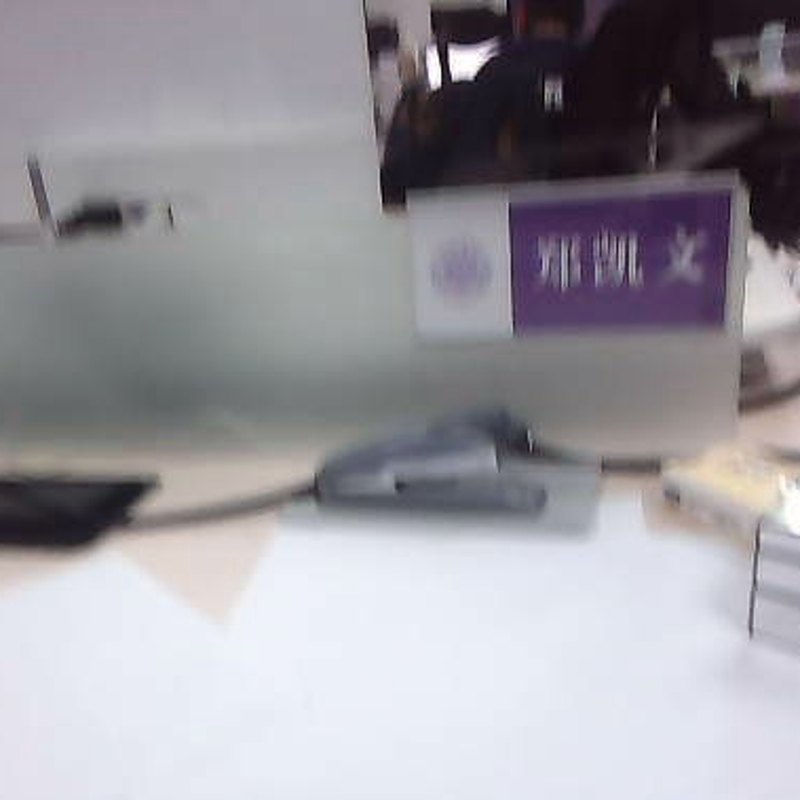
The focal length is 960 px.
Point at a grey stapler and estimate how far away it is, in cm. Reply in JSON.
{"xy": [473, 463], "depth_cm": 54.1}
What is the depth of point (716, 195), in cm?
51.8
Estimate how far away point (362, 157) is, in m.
0.696
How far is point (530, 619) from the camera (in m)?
0.448
